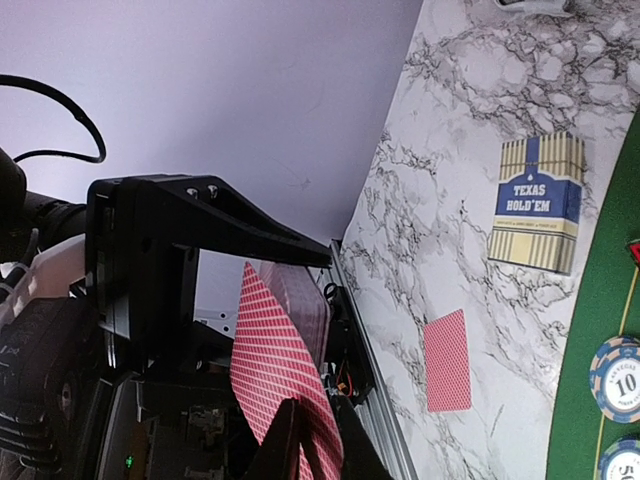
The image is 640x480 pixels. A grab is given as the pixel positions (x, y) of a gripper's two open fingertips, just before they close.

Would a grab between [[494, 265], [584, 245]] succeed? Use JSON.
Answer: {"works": true}

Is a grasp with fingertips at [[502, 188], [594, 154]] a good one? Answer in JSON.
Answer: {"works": true}

